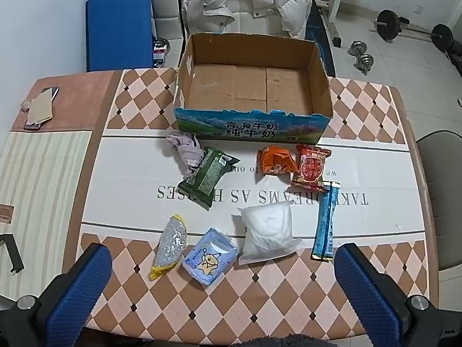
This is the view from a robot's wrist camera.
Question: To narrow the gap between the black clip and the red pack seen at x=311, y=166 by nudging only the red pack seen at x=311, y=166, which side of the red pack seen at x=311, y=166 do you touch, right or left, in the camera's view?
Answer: Right.

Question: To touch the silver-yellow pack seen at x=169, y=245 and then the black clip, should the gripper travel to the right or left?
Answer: Left.

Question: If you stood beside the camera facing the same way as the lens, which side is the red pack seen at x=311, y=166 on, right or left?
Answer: Right.

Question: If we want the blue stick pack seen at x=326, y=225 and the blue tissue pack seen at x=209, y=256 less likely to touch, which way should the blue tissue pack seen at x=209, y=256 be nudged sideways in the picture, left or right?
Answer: Left.

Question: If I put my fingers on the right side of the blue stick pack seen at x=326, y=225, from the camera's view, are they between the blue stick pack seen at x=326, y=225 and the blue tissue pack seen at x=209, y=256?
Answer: No.

